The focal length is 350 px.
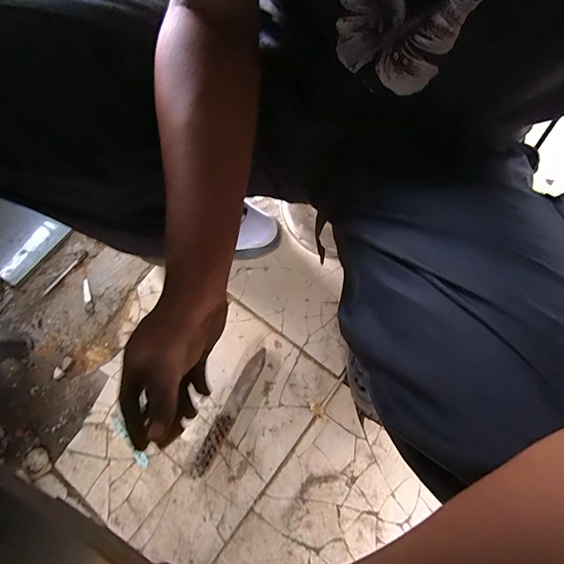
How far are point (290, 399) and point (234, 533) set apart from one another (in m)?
0.209

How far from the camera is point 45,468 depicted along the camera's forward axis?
0.562 metres

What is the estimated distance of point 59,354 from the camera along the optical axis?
627mm

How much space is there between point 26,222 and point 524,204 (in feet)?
2.723

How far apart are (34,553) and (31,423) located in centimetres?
35.4

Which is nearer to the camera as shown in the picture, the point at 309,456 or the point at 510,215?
the point at 510,215

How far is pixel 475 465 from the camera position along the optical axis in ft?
0.536

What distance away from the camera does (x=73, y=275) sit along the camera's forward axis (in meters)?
0.668

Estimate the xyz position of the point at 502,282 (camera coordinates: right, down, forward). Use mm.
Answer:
(146, 1, 229)

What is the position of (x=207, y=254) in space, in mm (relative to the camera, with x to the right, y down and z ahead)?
(-66, -24, 306)

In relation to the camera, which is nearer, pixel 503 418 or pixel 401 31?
pixel 503 418

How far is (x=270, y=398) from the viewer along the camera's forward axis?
0.580 m

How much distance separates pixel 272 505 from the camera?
532mm

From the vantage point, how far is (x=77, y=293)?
2.165 feet

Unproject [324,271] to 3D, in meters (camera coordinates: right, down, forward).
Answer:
(0.078, -0.018, 0.631)

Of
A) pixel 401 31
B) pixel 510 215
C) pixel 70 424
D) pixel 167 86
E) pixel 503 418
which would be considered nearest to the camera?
pixel 503 418

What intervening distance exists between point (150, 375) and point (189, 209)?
14.8 cm

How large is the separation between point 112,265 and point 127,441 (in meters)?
0.319

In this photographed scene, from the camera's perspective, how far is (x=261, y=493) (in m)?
0.538

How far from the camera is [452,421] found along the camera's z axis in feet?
0.615

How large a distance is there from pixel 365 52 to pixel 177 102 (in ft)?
0.510

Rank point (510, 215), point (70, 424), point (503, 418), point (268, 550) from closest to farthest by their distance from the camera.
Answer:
point (503, 418) < point (510, 215) < point (268, 550) < point (70, 424)
